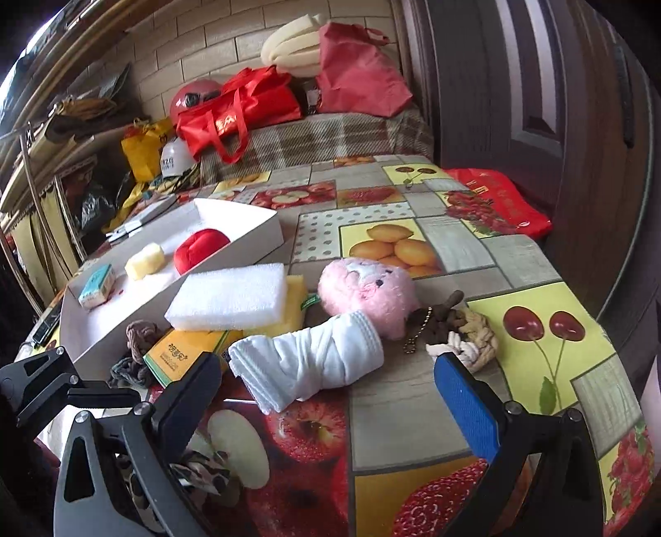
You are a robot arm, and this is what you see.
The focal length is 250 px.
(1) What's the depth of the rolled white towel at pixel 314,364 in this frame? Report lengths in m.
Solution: 0.137 meters
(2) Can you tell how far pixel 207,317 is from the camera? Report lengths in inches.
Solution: 6.3 inches
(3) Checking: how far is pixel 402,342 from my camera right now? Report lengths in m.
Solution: 0.173 meters
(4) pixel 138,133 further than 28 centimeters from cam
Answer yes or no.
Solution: yes
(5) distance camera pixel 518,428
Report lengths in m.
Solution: 0.052 meters
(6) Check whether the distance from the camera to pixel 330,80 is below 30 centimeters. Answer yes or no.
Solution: no
